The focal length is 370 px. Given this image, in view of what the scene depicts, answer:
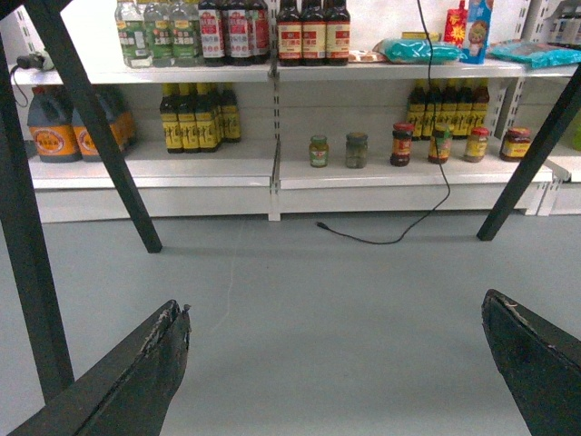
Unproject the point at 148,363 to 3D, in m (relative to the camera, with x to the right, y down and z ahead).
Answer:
(-0.032, 0.030, 0.080)

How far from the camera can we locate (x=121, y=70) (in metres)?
1.081

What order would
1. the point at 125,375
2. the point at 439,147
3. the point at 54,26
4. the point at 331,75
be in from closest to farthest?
the point at 125,375
the point at 54,26
the point at 331,75
the point at 439,147

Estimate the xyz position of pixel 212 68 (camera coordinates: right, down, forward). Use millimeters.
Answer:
(-239, -458, 1061)

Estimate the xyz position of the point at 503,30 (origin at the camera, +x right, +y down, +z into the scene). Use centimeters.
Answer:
(77.6, -72.8, 134.4)

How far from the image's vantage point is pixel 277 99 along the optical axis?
4.709ft

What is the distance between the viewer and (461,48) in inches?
48.70

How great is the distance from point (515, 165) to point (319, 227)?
0.705m

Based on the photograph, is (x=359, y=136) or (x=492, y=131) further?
(x=492, y=131)

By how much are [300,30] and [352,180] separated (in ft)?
1.544

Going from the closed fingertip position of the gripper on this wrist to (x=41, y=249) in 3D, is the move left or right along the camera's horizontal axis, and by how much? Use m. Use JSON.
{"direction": "left", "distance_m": 0.366}

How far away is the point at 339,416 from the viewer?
0.671 m

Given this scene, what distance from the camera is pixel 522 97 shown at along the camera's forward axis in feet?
4.837

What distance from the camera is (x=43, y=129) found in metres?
1.252

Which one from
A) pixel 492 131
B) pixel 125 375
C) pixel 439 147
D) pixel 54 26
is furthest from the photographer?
pixel 492 131

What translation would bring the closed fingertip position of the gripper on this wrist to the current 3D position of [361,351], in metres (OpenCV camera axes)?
(0.137, 0.254, 0.696)

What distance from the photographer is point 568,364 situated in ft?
0.237

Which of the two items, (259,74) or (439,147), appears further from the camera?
(439,147)

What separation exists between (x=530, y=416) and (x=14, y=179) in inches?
21.46

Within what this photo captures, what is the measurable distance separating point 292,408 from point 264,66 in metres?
0.934

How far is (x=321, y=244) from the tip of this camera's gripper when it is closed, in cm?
106.3

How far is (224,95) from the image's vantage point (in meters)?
1.392

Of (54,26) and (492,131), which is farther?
(492,131)

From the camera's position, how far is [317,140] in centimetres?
122.3

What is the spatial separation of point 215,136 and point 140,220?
491 millimetres

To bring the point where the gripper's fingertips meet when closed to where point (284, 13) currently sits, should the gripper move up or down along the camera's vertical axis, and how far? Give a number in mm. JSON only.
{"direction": "up", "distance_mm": 635}

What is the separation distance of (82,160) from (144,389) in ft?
4.874
